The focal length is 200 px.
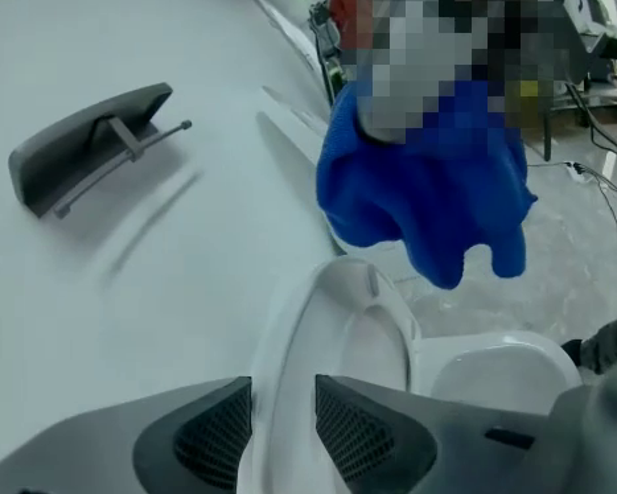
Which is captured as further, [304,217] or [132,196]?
[304,217]

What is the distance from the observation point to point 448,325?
0.755m

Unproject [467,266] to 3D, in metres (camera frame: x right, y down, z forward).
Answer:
(0.801, 0.072, 0.874)

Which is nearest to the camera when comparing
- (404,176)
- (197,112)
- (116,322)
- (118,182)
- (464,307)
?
(404,176)

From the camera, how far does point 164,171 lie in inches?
12.76

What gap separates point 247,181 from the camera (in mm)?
540

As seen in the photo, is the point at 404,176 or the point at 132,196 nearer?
the point at 404,176

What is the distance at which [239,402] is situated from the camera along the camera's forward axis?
0.081 meters

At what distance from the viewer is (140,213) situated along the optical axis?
267 mm

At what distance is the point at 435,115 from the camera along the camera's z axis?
7.9 centimetres

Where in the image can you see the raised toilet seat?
(358, 334)

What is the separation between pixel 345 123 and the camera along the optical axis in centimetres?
9.5

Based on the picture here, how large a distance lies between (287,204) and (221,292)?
428 millimetres

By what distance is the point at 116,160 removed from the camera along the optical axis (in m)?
0.241

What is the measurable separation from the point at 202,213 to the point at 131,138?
19.9 cm

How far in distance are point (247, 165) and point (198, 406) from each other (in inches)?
23.76

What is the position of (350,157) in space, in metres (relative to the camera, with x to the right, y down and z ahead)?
(0.023, -0.048, 0.105)

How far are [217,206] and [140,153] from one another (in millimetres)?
207
